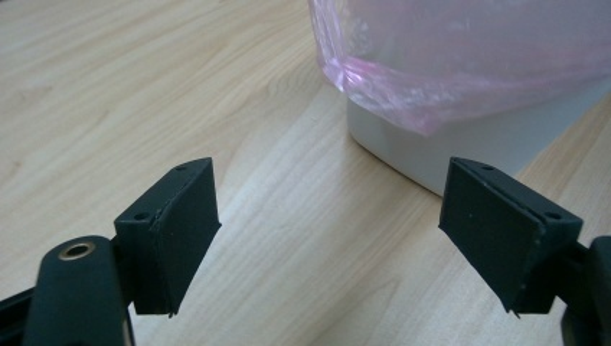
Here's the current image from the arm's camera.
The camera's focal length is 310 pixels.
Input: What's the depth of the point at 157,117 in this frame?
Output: 23.1 centimetres
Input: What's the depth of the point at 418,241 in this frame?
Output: 17.3 centimetres
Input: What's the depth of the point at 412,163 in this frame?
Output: 18.3 centimetres
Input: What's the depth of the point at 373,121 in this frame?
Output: 18.5 centimetres
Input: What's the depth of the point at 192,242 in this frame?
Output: 8.6 centimetres
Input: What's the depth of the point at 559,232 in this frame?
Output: 6.7 centimetres
